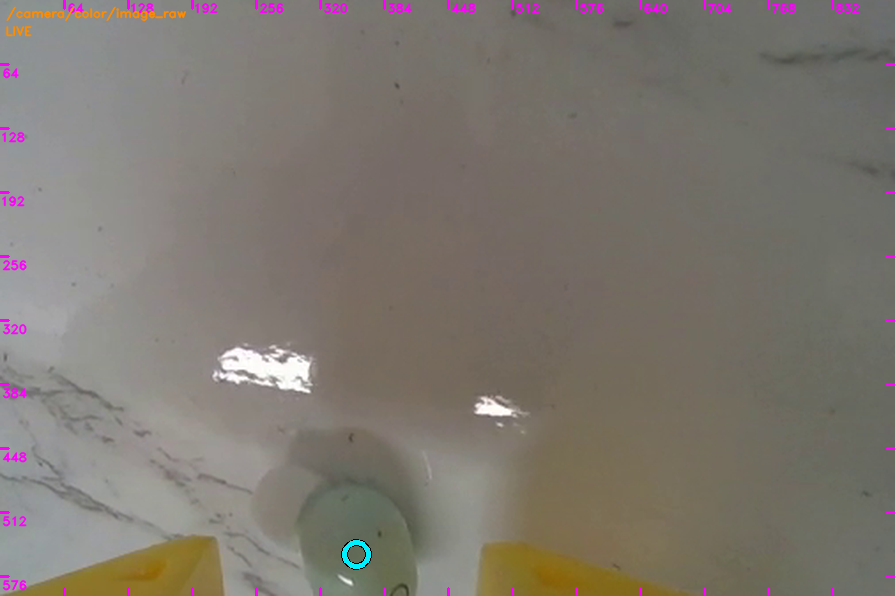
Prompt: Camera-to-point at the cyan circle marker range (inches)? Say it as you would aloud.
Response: Four inches

